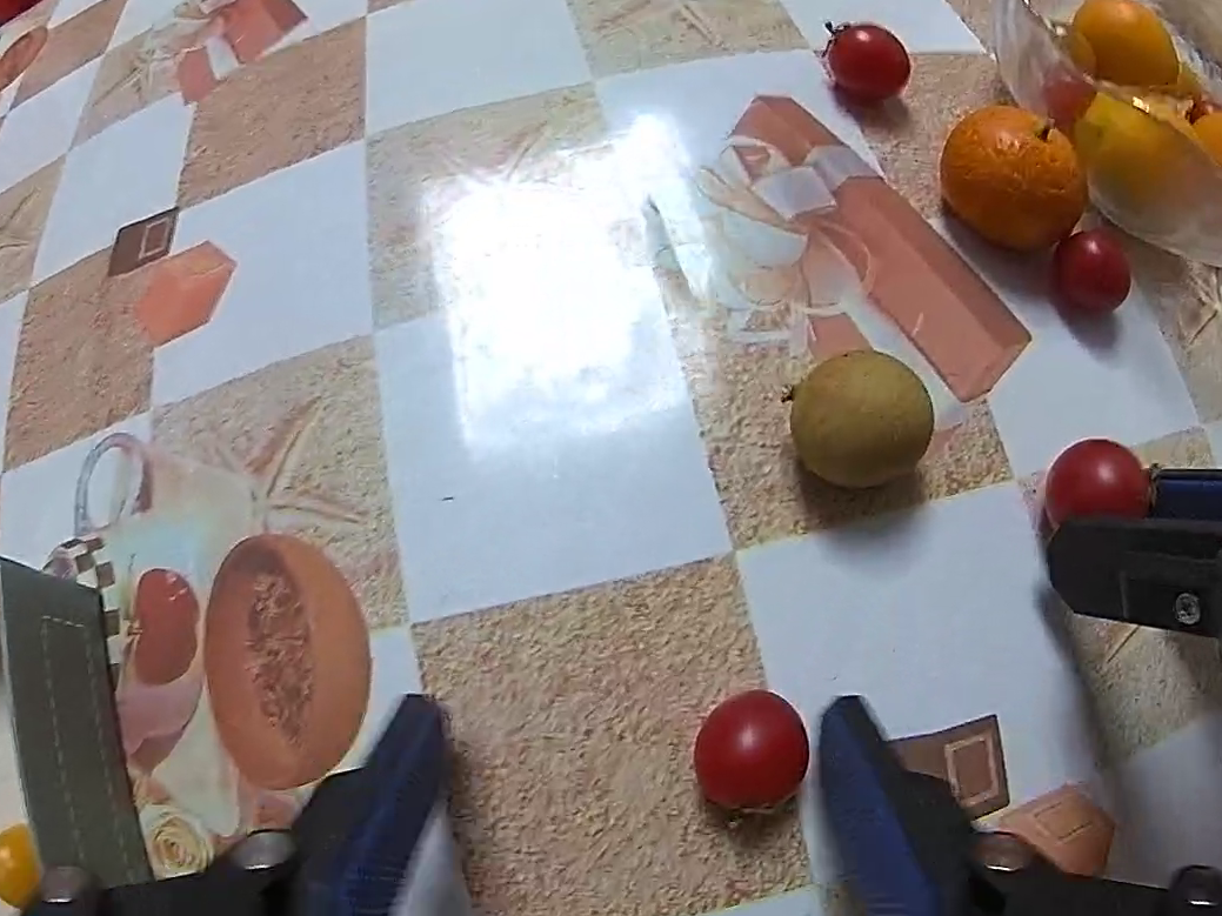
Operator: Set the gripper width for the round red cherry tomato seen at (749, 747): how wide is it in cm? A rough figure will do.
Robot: 2 cm
